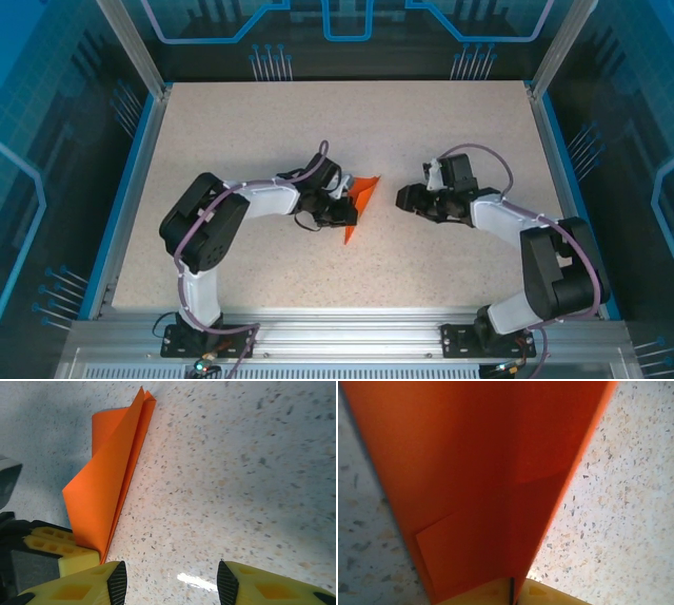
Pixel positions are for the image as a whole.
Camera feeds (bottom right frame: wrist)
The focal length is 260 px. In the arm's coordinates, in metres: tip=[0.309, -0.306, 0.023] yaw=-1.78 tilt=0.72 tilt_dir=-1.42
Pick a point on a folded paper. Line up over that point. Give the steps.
Folded paper: pixel (484, 437)
Going straight down, the gripper lands at: (498, 580)
Gap right in the picture ≈ -0.006 m
Gap up in the picture ≈ 0.055 m
Picture right, in the arm's axes = (cos(yaw), sin(yaw)) = (cos(-1.78), sin(-1.78)) = (-0.208, -0.978)
Picture up, in the arm's axes = (-sin(yaw), cos(yaw)) = (0.978, -0.208)
Move = gap right · picture right + gap up · picture up = -0.006 · (-0.208, -0.978) + 0.055 · (0.978, -0.208) = (0.055, -0.006) m
New position = tip + move = (0.309, -0.306) + (0.055, -0.006) = (0.364, -0.312) m
Distance to move = √(0.055² + (-0.006)²) = 0.055 m
Lined up to begin with (within 0.02 m)? 0.055 ≥ 0.02, so no
